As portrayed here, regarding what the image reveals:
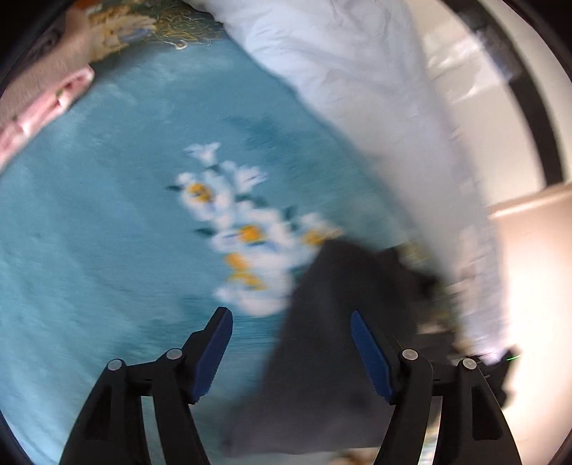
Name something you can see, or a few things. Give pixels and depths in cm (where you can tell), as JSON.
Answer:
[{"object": "teal flowered blanket", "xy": [107, 250], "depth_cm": 15.8}, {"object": "pink folded cloth", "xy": [43, 107]}, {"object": "dark grey fleece garment", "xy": [333, 361], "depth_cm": 24.0}]

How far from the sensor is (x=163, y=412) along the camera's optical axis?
0.043 metres

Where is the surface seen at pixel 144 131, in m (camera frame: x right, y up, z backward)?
(-0.159, 0.131, -0.187)

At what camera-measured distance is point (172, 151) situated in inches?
7.96

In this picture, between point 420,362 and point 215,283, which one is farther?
point 215,283

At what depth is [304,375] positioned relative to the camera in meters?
0.225

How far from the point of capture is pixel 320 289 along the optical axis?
0.257 m

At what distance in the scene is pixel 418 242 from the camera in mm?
380

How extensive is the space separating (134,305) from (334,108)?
0.365m

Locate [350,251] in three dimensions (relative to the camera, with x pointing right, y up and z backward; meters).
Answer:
(0.089, -0.006, -0.295)

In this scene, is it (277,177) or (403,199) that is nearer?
(277,177)

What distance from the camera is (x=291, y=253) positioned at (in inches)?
10.02

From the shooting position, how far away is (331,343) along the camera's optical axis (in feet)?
0.803

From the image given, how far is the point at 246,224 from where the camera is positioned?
0.768ft

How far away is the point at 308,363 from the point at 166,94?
1.234 feet

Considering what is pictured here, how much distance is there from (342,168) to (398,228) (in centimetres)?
15.4

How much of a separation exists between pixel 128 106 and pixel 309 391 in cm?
40.9

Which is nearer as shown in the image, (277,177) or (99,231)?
(99,231)
